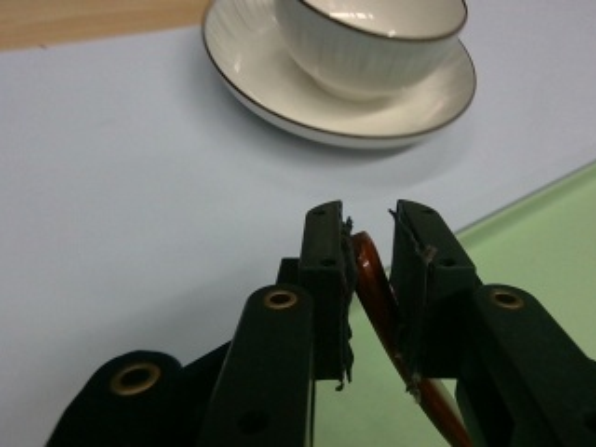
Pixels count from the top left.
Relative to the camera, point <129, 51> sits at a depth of 27.6 cm.
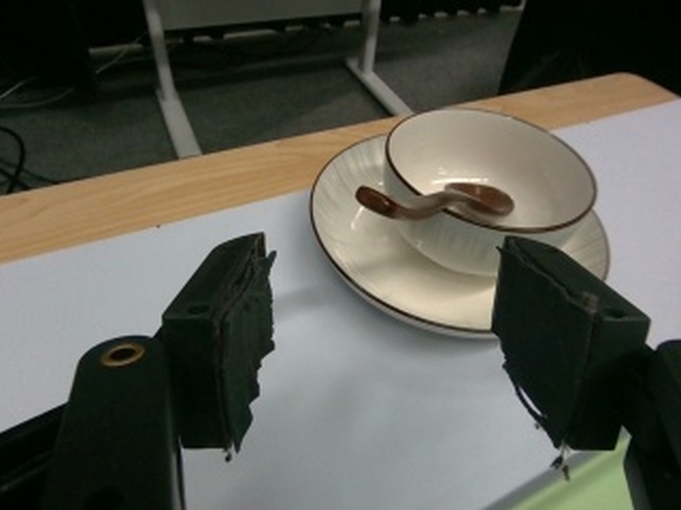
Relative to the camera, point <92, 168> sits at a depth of 130.6 cm.
